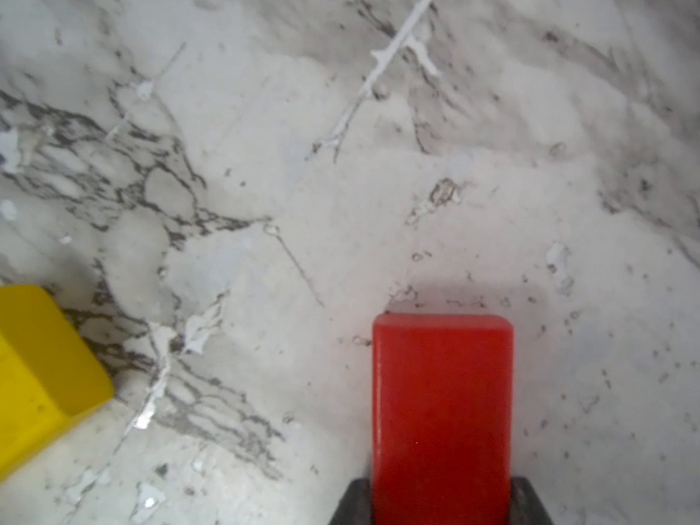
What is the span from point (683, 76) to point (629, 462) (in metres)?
0.089

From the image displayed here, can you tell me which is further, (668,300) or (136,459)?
(136,459)

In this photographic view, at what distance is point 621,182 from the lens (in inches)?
3.36

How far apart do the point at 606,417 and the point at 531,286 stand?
0.036 meters

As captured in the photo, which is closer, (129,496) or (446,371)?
(446,371)

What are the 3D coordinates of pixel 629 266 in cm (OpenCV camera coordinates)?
(6.7, 0.1, 8.6)

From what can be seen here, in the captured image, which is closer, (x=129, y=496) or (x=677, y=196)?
(x=677, y=196)

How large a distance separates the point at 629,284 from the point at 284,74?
0.305 feet

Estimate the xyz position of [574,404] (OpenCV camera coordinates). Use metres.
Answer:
(0.055, 0.033, 0.089)

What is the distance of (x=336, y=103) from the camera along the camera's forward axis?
0.095 metres

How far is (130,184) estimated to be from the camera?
10.3 cm

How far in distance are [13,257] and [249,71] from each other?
0.217ft

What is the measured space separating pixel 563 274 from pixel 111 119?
10.8 centimetres

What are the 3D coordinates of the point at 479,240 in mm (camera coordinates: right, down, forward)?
(31, -5, 91)

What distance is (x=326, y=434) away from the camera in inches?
3.87

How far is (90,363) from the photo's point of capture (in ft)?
0.338

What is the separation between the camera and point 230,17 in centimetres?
9.8

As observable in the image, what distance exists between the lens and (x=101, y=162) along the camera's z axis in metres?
0.104

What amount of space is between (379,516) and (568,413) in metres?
0.050

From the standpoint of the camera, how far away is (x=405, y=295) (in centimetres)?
9.4

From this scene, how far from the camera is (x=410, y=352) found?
0.079m
